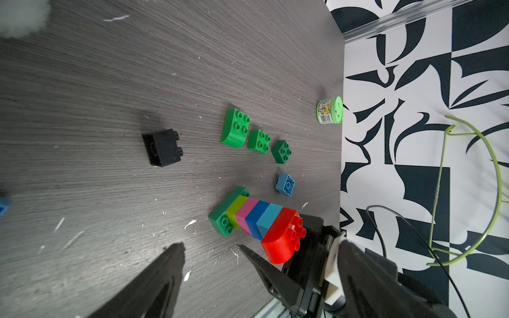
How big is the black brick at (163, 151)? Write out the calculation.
True size: about 3.1 cm
Endpoints: (159, 131), (167, 165)
Size in the image = sqrt((167 - 159)^2 + (165 - 131)^2) = 35 px
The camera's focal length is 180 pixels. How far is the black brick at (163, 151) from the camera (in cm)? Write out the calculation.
Distance = focal length * true size / size in the image = 180 * 3.1 / 35 = 15.9 cm
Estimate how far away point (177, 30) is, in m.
0.208
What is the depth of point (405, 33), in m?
0.623
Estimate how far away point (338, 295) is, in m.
0.199
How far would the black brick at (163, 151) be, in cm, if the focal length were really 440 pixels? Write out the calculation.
Distance = focal length * true size / size in the image = 440 * 3.1 / 35 = 39.0 cm
